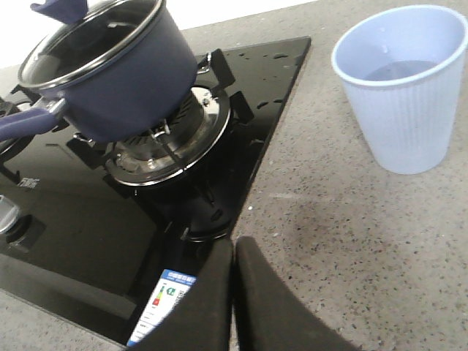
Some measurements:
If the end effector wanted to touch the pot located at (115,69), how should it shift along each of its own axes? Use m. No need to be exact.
Left by 0.11 m, up by 0.04 m, forward by 0.24 m

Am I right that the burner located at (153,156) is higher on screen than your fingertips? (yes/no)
Yes

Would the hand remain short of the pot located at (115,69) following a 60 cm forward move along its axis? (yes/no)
No

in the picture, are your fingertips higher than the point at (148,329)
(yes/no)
Yes

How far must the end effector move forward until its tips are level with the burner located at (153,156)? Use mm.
297 mm

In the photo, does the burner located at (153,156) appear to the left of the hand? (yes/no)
Yes

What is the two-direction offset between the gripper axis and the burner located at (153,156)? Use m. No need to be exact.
Left by 0.09 m, down by 0.06 m

